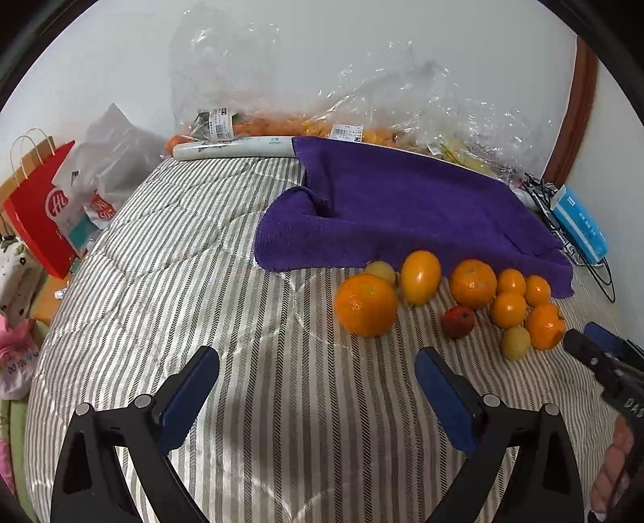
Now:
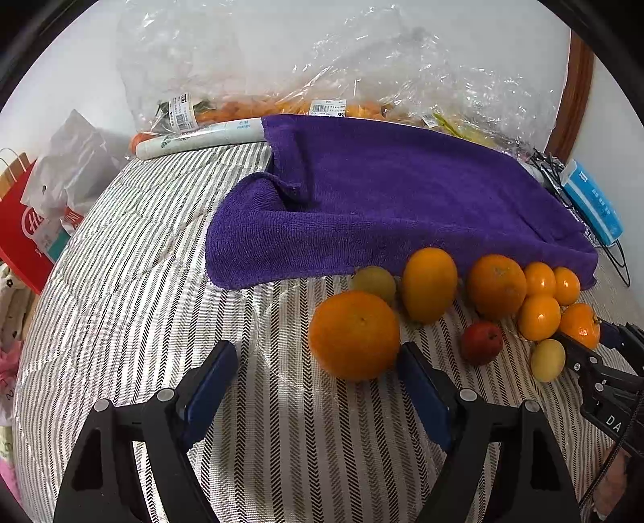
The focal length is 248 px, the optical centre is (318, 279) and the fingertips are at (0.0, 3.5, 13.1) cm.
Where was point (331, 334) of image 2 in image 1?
[348, 302]
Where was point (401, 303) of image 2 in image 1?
[399, 290]
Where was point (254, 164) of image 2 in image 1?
[284, 177]
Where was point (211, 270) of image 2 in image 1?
[259, 255]
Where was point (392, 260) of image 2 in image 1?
[394, 257]
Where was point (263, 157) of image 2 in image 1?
[291, 172]
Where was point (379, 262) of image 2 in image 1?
[384, 258]
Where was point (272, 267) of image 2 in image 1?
[305, 257]
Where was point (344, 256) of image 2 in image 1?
[359, 253]
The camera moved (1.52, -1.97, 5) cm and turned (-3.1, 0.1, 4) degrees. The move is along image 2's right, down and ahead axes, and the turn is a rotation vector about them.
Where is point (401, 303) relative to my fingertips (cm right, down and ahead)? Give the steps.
In image 1: (399, 290)
Lens distortion: small
Without the rotation = (399, 290) rotated by (3.1, -0.1, -4) degrees = (399, 271)
Parallax in y = 271 - 303 = -32 px
Pixels from centre = 271 - 279 = -8 px
Depth = (focal length * move down - pixels from centre * move ahead) / parallax = (248 * (-1.97) - (-8) * 5) / (-32) = (-488.56 - (-40)) / (-32) = -448.56 / (-32) = 14.0 cm
Right of the camera: about 4.9 cm
Down from the camera: about 1.4 cm
From the fingertips = (right, down, depth) - fingertips = (4.9, 1.4, 14.0) - (0.0, 3.5, 13.1) = (4.9, -2.1, 0.9) cm
If I closed now, would that point be between the fingertips? maybe
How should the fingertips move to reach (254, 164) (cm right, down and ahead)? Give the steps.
In image 1: (284, 177)
Lens distortion: too large to triangulate
Depth: about 24.0 cm
Right of the camera: about -6.9 cm
Down from the camera: about -12.3 cm
From the fingertips = (right, down, depth) - fingertips = (-6.9, -12.3, 24.0) - (0.0, 3.5, 13.1) = (-6.9, -15.8, 10.9) cm
If I closed now, would that point be between the fingertips? no
